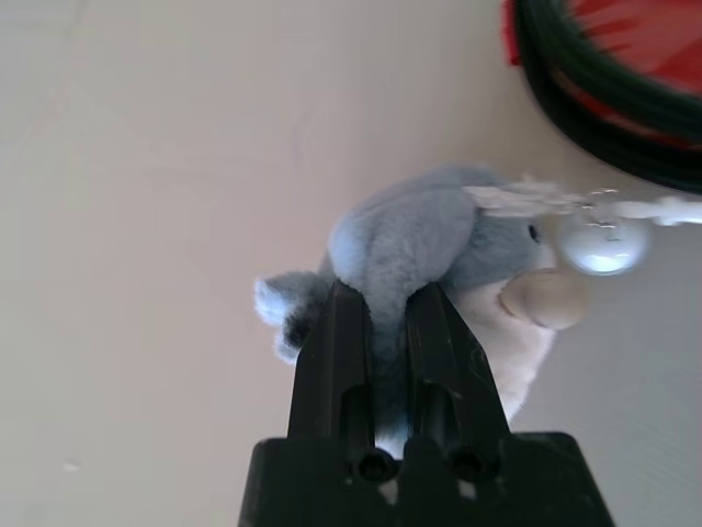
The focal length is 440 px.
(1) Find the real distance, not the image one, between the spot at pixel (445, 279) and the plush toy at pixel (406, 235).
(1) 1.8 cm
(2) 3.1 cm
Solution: (1)
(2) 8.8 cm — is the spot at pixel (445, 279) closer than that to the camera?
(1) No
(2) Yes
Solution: (1)
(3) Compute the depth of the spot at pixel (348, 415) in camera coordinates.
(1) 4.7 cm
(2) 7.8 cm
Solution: (2)
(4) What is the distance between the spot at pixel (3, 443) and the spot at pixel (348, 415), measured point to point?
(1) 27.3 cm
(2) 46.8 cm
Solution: (1)
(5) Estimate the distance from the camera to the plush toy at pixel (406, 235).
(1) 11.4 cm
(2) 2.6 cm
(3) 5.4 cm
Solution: (1)
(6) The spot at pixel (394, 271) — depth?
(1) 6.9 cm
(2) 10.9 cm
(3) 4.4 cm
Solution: (2)
